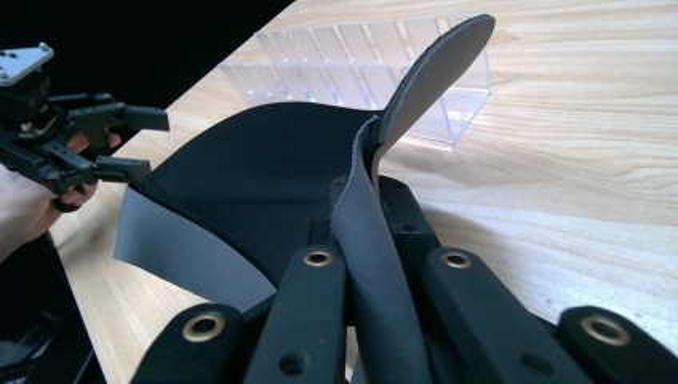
Compute the depth of the spot at (635,295) in camera coordinates. Use inches. 6.1 inches.
Which is nearer to the camera, would you say: the spot at (424,306) or the spot at (605,260)? The spot at (424,306).
Range to the spot at (371,28) in inches? 12.1 inches.
depth from camera for the spot at (517,104)
Use inches. 10.2 inches.
Tell me the distance from the camera to the spot at (578,268). Use inches. 6.8 inches.
The spot at (370,88) is less than 20 inches from camera, true? Yep.
distance from the spot at (517,104) to the spot at (370,88) in inches? 4.4 inches.
distance the spot at (424,306) and the spot at (578,268)
Use inches. 5.7 inches.
